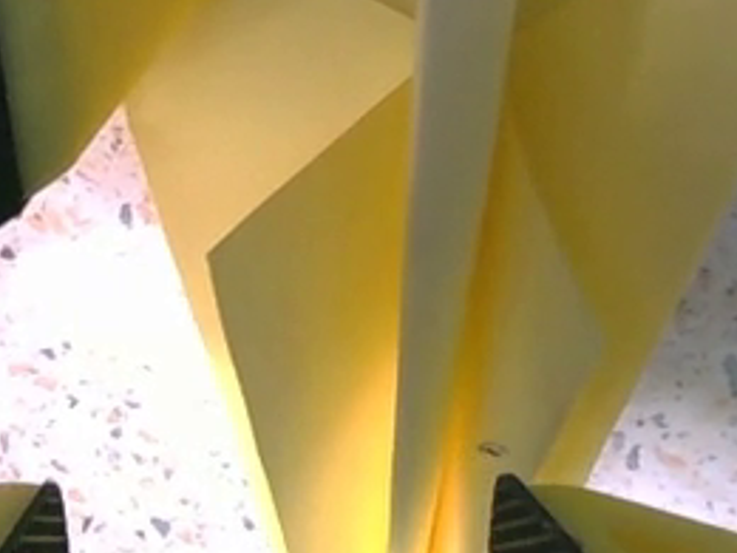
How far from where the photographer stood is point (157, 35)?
0.330 ft

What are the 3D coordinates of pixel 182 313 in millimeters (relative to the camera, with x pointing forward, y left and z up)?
(140, 23, -5)

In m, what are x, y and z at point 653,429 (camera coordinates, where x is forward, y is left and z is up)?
(0.128, -0.031, -0.016)

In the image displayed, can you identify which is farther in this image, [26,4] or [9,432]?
[9,432]

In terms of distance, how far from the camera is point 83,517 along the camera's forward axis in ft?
0.501

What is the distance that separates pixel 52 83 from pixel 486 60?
0.037 meters

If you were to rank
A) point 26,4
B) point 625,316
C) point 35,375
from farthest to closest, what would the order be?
1. point 35,375
2. point 625,316
3. point 26,4

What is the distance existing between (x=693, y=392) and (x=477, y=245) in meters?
0.037

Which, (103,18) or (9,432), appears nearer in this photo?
(103,18)

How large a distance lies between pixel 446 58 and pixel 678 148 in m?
0.024

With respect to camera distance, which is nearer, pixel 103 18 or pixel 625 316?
pixel 103 18

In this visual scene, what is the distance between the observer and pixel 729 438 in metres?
0.126

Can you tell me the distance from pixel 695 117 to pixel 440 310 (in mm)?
29

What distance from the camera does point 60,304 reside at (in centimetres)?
14.5

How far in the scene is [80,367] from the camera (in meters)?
0.146

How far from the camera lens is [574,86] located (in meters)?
0.104

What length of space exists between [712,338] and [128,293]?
0.070 metres

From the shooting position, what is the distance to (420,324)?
0.104 metres

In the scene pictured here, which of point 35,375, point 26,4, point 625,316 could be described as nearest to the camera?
point 26,4

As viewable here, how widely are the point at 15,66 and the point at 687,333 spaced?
3.03 inches

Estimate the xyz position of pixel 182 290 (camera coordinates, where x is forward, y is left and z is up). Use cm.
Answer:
(13.2, 2.2, -0.2)

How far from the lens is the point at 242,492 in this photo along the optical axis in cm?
14.4

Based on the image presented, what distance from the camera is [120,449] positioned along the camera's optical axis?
5.83 inches
